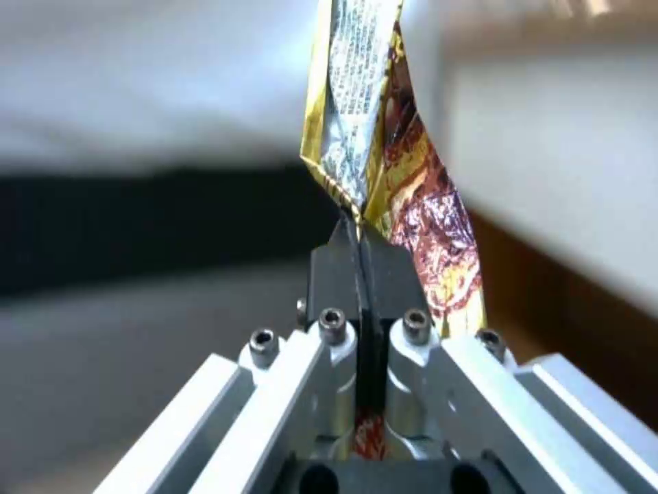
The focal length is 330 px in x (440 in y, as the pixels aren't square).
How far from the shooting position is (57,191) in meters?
0.389

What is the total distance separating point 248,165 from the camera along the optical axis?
424 millimetres

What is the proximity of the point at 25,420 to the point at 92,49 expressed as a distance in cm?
35.9

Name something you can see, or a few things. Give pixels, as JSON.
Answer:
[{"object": "yellow foil", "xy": [370, 136]}]

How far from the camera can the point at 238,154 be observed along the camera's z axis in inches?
15.93

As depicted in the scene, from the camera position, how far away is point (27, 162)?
1.199 ft

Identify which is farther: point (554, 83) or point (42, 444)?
point (42, 444)

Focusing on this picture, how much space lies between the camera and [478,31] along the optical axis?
0.471 metres

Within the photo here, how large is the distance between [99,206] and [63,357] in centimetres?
15.4

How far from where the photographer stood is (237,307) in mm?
498

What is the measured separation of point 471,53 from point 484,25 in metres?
0.061

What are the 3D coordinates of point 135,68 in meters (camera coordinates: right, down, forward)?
(-0.209, -0.145, 0.356)

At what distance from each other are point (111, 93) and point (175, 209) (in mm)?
123

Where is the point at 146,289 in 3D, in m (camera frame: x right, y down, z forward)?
(-0.247, 0.042, 0.447)

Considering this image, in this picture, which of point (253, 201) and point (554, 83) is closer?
point (554, 83)

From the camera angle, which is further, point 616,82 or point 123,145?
point 123,145

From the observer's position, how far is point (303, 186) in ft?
1.594

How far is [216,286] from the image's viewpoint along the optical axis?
18.93 inches
